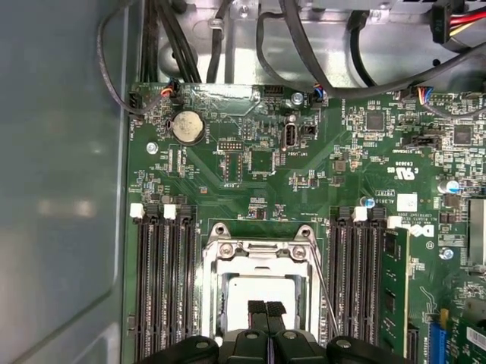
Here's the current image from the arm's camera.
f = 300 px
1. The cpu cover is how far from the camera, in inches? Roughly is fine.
Somewhere near 8 in.
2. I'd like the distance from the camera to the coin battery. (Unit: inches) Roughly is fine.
Depth: 8 in.
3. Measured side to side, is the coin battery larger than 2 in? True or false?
false
